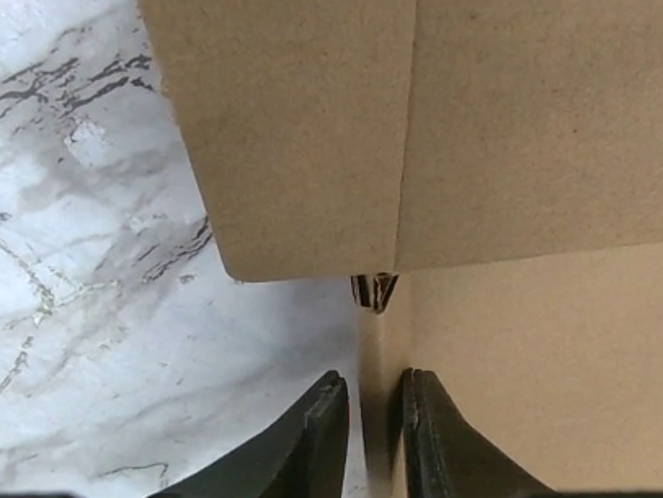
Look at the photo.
3D dist pixel (155, 213) to pixel (84, 356) = 4 cm
nearer the camera, pixel (155, 213) or pixel (654, 175) = Pixel (654, 175)
farther from camera (pixel (84, 356) vs pixel (409, 134)) = Pixel (84, 356)
farther of pixel (662, 425) and pixel (69, 431) = Pixel (662, 425)
pixel (397, 438) z-depth = 14 cm
distance between pixel (662, 425) and pixel (654, 175) = 11 cm
